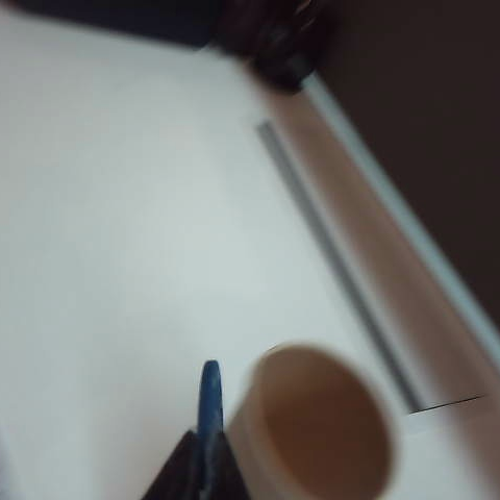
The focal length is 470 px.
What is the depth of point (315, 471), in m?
0.24
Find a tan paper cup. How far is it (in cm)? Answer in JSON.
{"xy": [308, 432], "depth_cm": 25.4}
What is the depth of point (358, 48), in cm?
61.2
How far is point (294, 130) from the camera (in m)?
0.60
